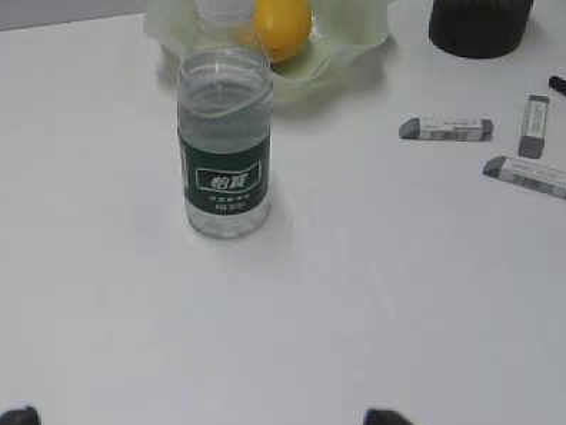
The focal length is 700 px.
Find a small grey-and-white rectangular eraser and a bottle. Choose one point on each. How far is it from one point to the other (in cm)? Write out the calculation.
Small grey-and-white rectangular eraser: pixel (539, 103), depth ≈ 53.9 cm
Bottle: pixel (225, 73), depth ≈ 40.2 cm
Offset across the image ≈ 24.8 cm
Depth offset = 53.9 − 40.2 = 13.7 cm
Distance = √(offset across the image² + depth offset²) = √(24.8² + 13.7²) = 28.3 cm
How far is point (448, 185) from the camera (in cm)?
50.2
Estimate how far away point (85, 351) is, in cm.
42.9
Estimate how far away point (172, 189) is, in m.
0.521
